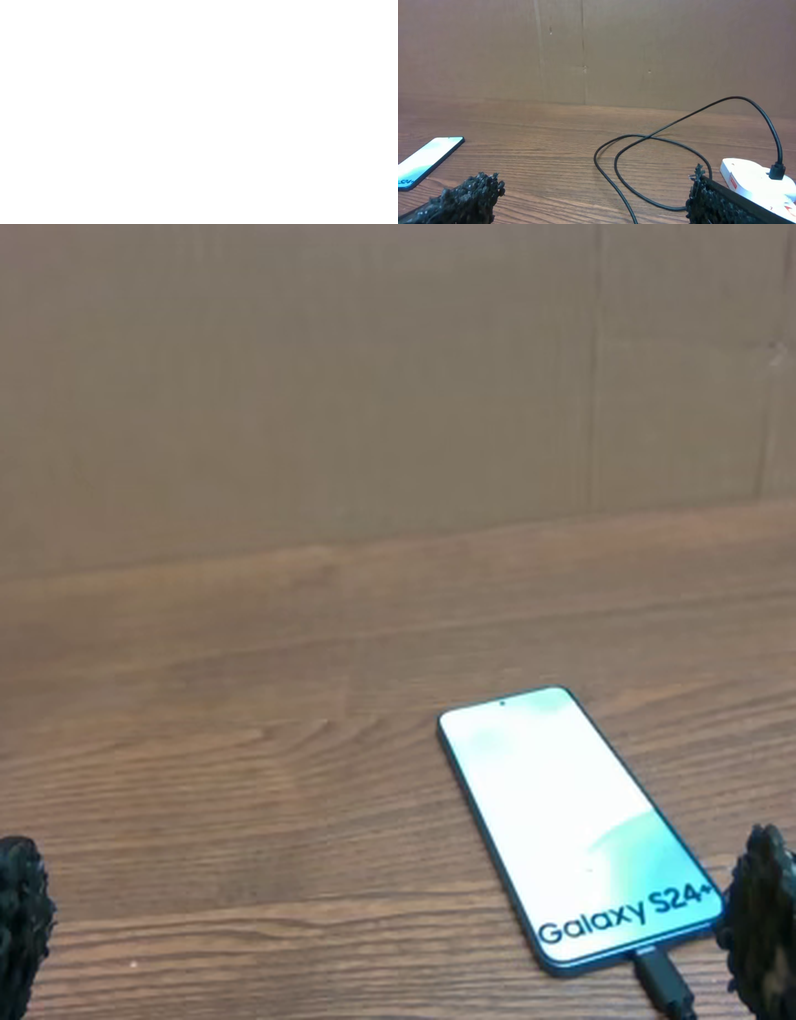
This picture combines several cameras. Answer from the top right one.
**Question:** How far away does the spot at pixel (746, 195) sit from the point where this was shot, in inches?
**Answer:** Around 10.5 inches

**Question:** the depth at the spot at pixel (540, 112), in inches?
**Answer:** Around 24.5 inches

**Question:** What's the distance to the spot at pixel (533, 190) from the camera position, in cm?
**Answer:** Around 33.6 centimeters

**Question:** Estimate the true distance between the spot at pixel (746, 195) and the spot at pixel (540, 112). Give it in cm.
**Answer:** Around 52.4 centimeters

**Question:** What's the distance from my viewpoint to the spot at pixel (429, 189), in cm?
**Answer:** Around 34.4 centimeters

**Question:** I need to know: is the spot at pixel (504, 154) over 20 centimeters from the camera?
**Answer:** Yes

